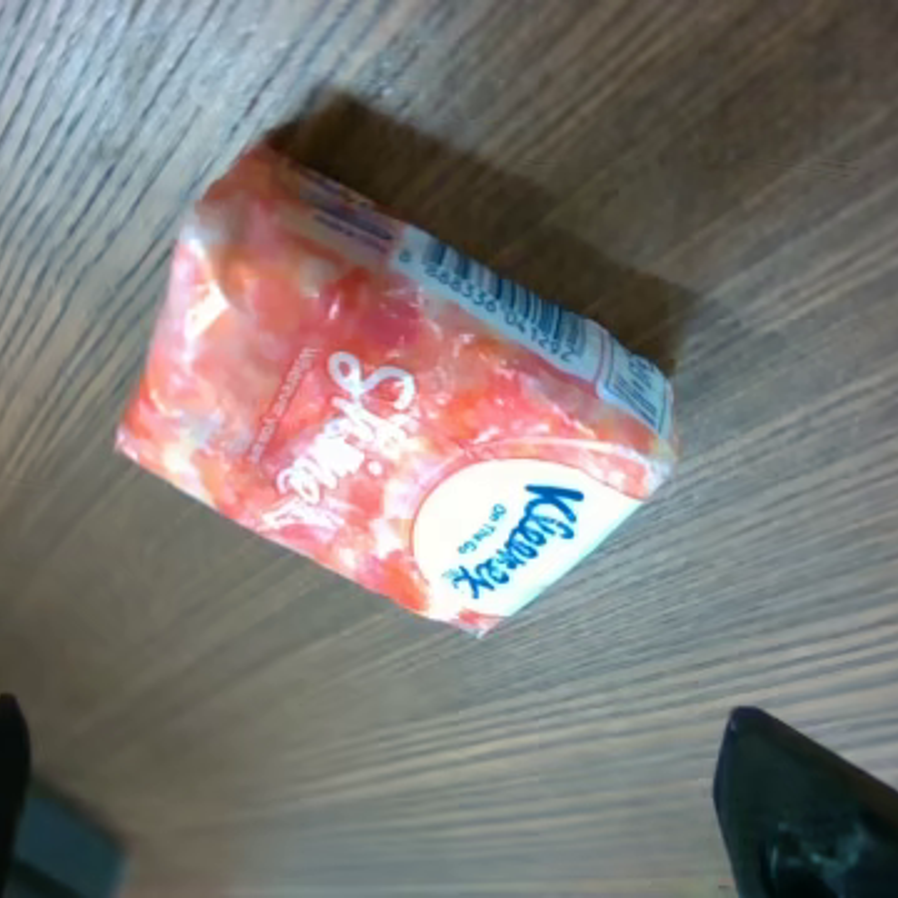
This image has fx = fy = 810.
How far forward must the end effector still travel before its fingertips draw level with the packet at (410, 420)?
3.5cm.
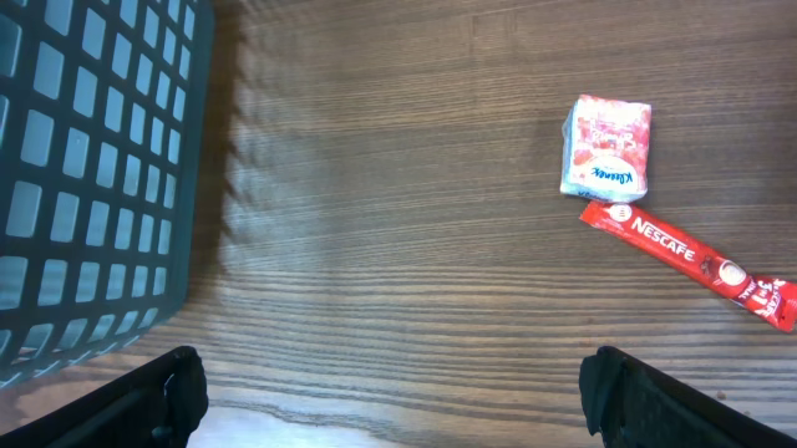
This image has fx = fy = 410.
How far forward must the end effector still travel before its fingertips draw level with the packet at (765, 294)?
16.3cm.
